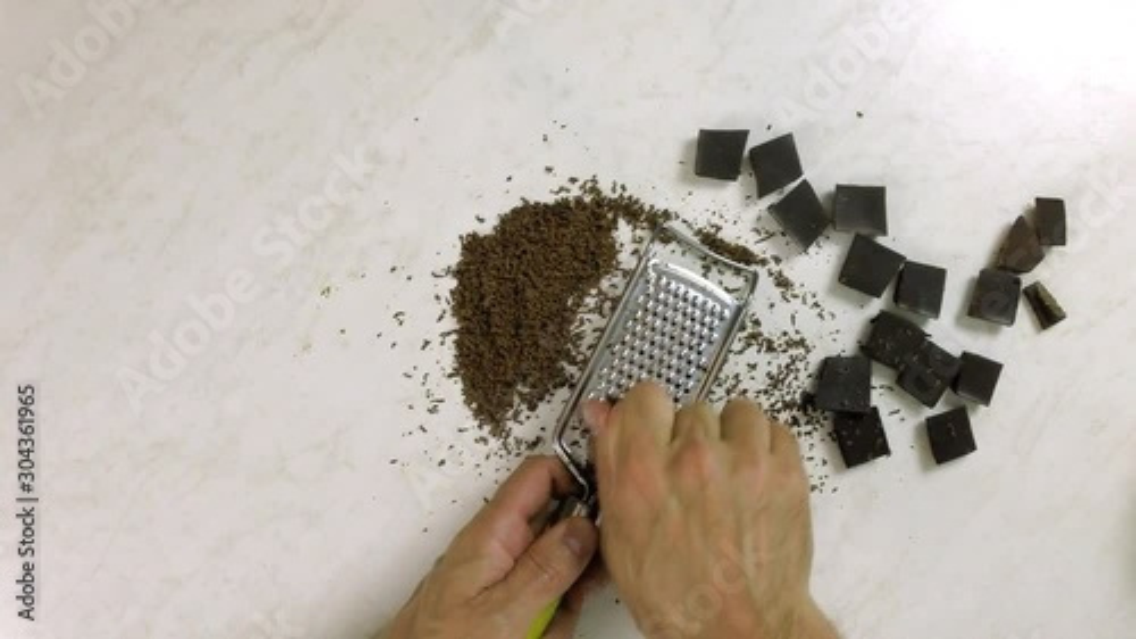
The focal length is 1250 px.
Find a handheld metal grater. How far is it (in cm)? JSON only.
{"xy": [657, 339], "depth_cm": 56.0}
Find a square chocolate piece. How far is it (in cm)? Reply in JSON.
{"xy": [803, 214], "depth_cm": 58.8}
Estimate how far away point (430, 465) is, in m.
0.592
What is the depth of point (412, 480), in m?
0.592
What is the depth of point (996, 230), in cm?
60.2
